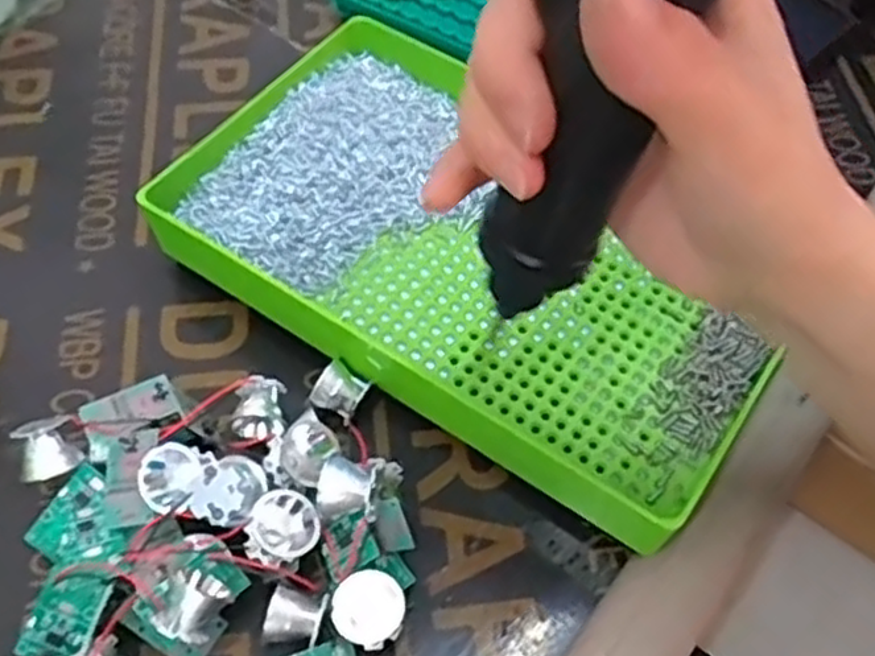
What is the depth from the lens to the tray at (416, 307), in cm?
36.6
